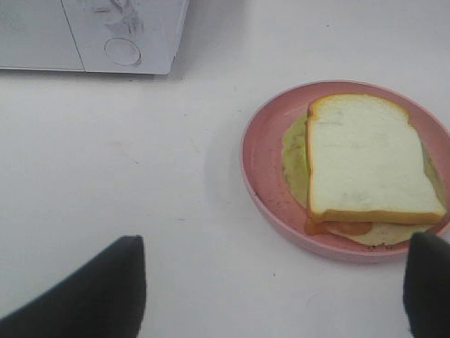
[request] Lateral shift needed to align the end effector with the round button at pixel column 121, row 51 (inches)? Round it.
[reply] left: 6 in
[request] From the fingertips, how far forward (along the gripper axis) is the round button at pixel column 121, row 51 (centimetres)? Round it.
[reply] approx. 39 cm
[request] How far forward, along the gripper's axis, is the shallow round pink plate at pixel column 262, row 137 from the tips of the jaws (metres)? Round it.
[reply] approx. 0.34 m
